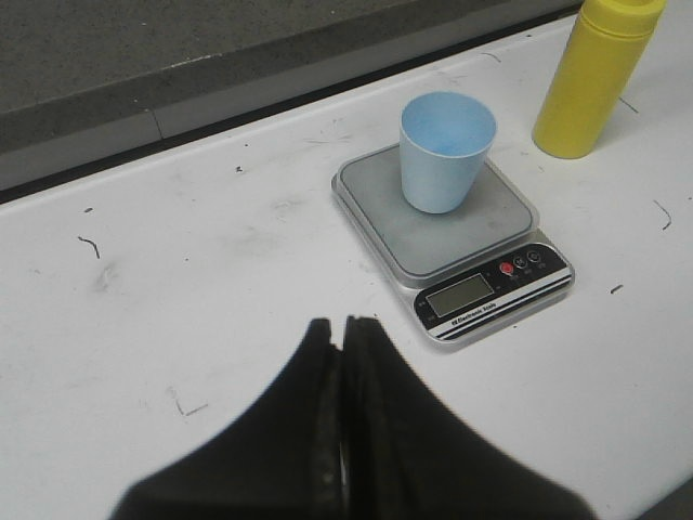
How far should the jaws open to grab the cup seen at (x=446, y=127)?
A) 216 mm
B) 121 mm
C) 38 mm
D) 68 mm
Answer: D
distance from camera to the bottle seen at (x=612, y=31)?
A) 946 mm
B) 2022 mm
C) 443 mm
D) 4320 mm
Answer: C
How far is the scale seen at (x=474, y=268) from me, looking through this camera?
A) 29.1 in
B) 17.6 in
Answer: B
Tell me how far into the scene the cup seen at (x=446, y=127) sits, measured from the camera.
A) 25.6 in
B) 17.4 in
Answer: B
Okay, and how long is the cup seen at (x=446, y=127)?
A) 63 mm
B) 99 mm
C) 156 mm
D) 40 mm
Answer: B
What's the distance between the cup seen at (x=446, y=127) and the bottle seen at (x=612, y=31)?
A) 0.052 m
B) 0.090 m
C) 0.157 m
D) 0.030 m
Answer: C
